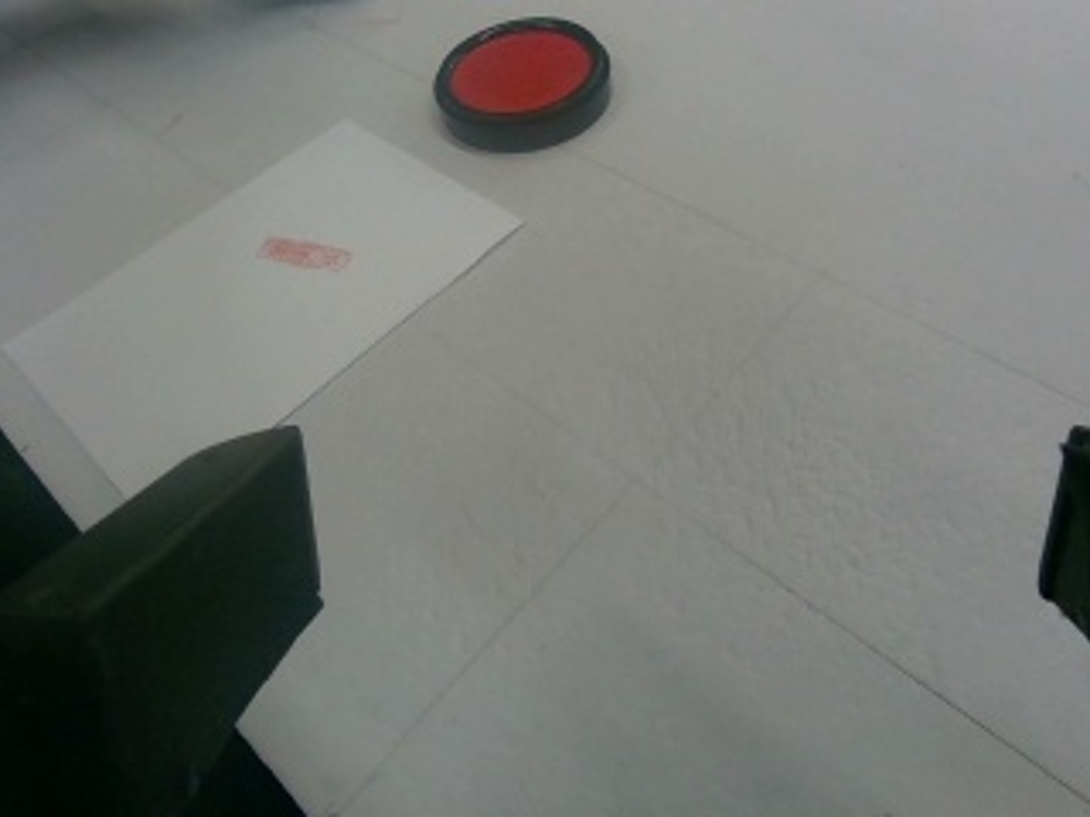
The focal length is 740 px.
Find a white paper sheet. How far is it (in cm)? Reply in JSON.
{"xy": [192, 348], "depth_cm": 23.9}
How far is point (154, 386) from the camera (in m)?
0.232
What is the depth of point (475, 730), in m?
0.167
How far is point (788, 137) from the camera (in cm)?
26.9
